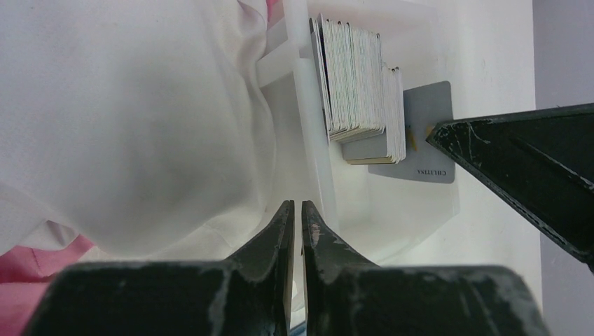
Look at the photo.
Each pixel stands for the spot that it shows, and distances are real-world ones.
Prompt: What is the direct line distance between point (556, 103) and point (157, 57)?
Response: Roughly 646 millimetres in a straight line.

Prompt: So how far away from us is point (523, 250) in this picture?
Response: Looks like 446 millimetres.

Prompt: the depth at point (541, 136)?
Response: The camera is 128 millimetres from point (541, 136).

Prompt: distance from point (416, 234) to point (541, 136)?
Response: Approximately 125 millimetres.

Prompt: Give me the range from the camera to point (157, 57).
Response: About 109 millimetres from the camera.

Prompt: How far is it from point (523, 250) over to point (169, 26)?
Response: They're about 535 millimetres apart.

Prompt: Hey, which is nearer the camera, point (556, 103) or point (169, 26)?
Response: Looks like point (169, 26).

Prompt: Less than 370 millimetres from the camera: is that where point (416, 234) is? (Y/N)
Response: Y

